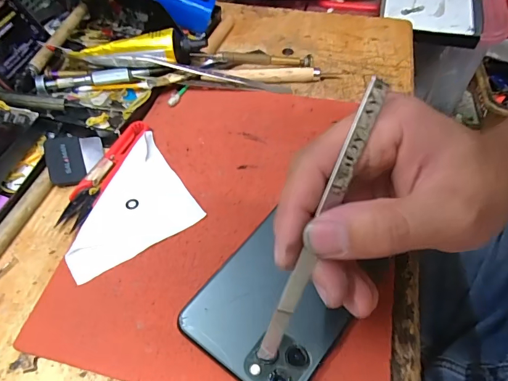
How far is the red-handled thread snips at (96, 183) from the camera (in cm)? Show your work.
Edge pixels: (135, 121), (64, 225)
Actual span ≈ 9.1 cm
Span in the image = √((135 − 64)² + (225 − 121)²) = 126 px
Focal length ≈ 390 px
Depth = focal length × actual span ÷ span in the image = 390 × 9.1 ÷ 126 = 28.2 cm
